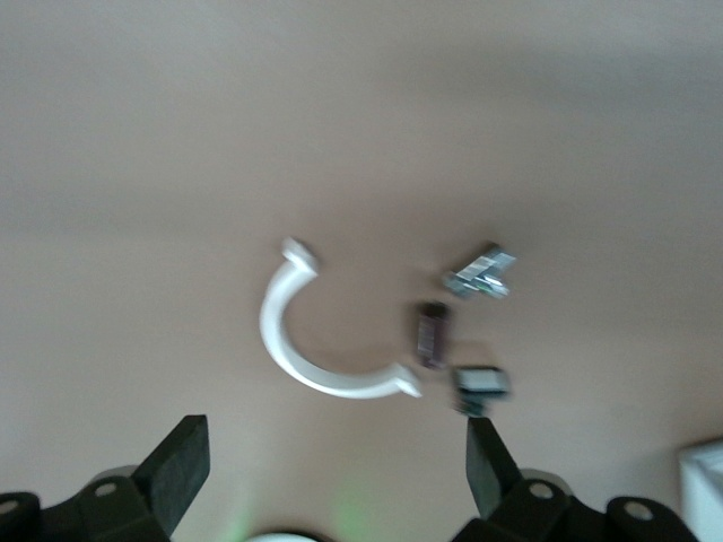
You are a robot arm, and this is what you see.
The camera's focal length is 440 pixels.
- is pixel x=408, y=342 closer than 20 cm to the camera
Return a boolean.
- false
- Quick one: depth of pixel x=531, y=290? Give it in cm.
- 41.5 cm
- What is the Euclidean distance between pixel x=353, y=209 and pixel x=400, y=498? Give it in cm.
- 39.8 cm
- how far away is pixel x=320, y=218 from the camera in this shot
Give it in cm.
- 37.8 cm
